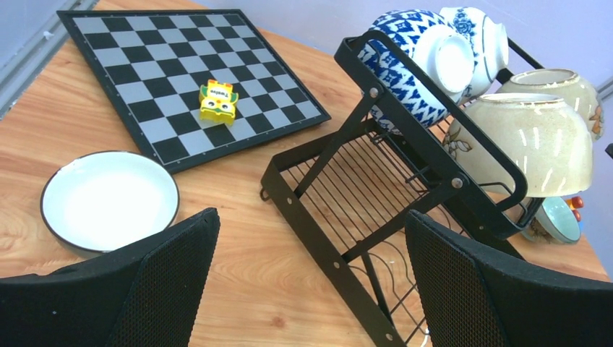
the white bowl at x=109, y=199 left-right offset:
21 cm left
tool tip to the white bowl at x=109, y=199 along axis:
11 cm
